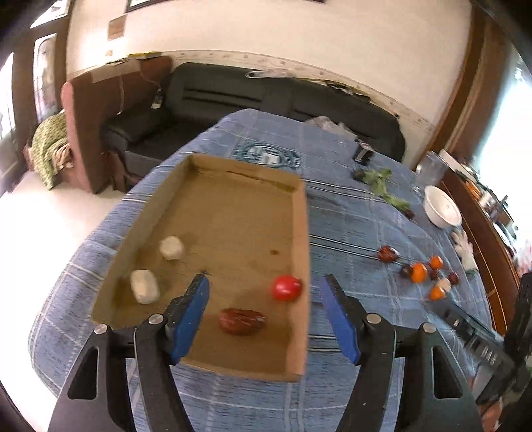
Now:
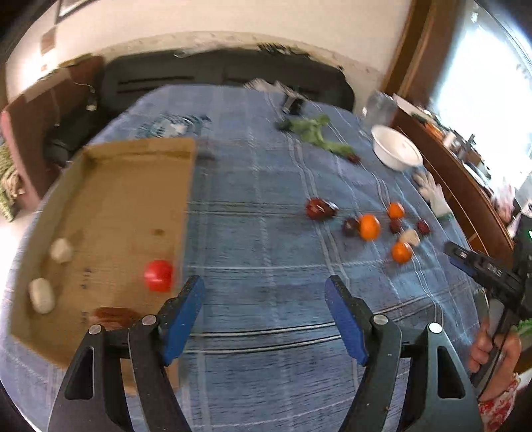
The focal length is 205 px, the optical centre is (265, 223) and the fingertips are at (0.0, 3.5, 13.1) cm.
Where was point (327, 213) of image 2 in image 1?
[392, 258]
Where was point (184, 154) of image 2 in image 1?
[287, 187]
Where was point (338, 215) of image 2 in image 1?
[398, 261]
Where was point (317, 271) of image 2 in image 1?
[383, 300]
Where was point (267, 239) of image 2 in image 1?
[353, 271]
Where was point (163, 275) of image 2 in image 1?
[292, 289]
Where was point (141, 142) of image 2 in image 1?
[249, 166]
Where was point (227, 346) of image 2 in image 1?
[325, 345]
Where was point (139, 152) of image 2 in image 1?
[246, 174]
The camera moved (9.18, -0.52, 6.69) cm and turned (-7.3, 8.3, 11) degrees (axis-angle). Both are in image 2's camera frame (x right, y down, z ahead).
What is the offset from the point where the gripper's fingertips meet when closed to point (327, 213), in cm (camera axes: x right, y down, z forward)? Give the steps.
Match in image 1: (392, 258)
Lens distortion: too large to triangulate
Depth by eye ≈ 24.9 cm
Right of the camera ≈ 7.8 cm
Down from the camera ≈ -1.2 cm
Offset = (right, down, depth) - fingertips = (7.8, -1.2, 24.9) - (0.0, 3.5, 13.1) = (7.8, -4.7, 11.8) cm
Between the fingers? no
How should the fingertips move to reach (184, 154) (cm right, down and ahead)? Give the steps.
Match in image 1: (287, 187)
Lens distortion: too large to triangulate
Depth by eye ≈ 27.4 cm
Right of the camera ≈ -12.0 cm
Down from the camera ≈ -10.2 cm
Offset = (right, down, depth) - fingertips = (-12.0, -10.2, 27.4) - (0.0, 3.5, 13.1) = (-12.0, -13.7, 14.3) cm
Between the fingers? no
